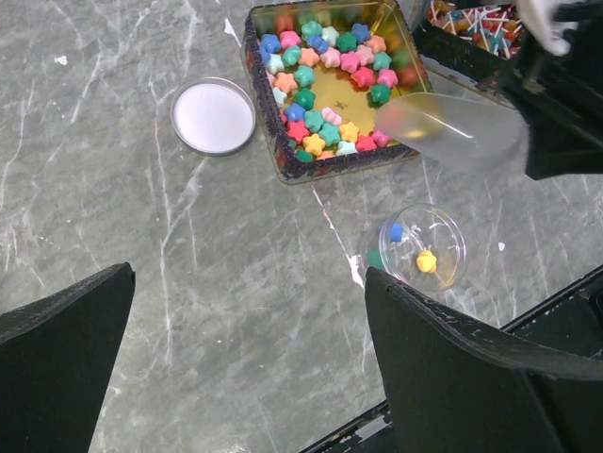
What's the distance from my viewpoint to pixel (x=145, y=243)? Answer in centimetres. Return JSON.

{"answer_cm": 36.3}

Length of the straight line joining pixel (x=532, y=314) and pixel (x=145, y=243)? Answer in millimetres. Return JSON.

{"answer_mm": 411}

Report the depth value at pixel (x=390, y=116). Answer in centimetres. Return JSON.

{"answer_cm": 37.2}

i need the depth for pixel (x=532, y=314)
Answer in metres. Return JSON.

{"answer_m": 0.459}

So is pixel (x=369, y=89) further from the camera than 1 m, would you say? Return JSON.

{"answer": false}

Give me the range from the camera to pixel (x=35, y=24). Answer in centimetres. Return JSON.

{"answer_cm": 38.5}

